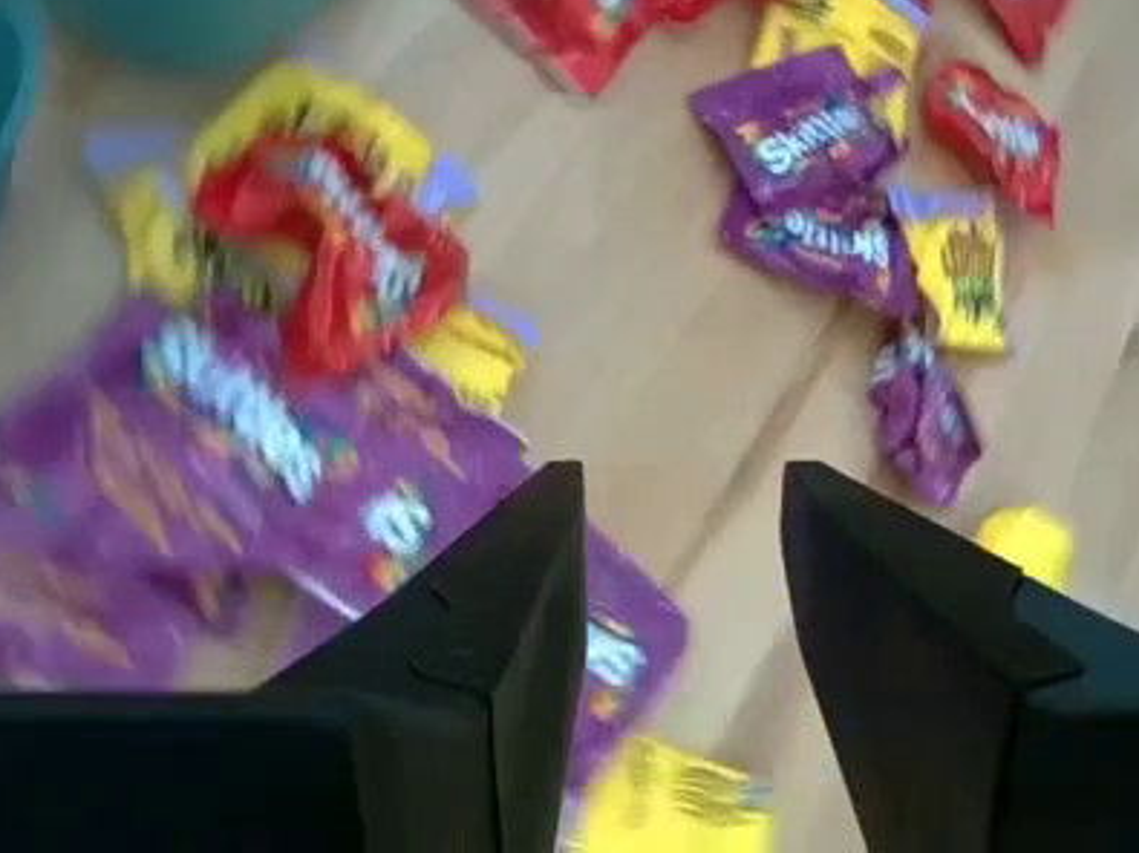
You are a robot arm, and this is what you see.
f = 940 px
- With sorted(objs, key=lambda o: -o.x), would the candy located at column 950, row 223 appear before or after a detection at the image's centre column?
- Before.
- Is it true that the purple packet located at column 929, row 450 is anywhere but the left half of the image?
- Yes.
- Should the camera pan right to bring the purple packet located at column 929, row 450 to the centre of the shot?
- Yes.
